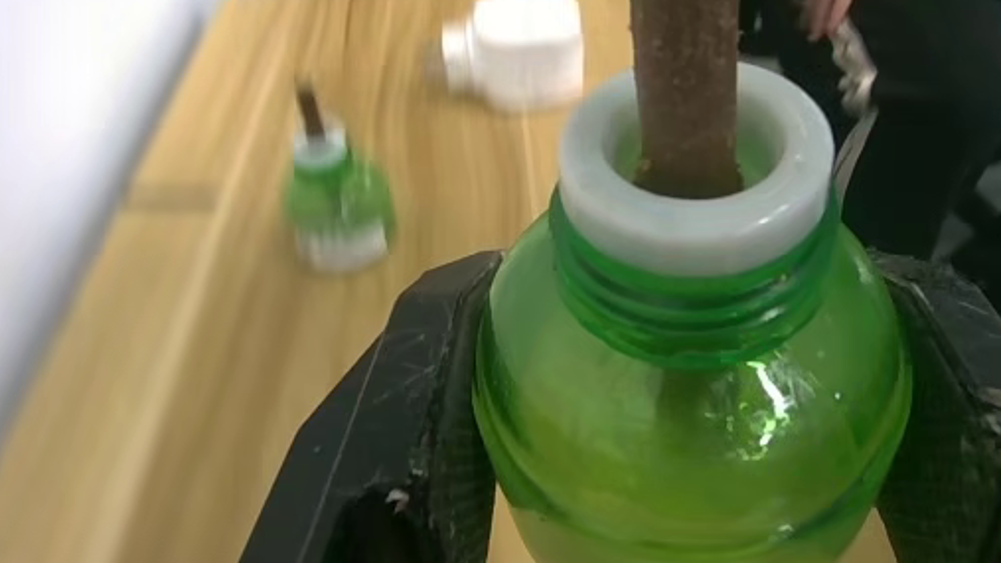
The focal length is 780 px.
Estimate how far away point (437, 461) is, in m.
0.061
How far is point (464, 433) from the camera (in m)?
0.069
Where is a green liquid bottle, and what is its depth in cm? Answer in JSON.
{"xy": [692, 382], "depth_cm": 6.3}
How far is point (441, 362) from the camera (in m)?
0.068
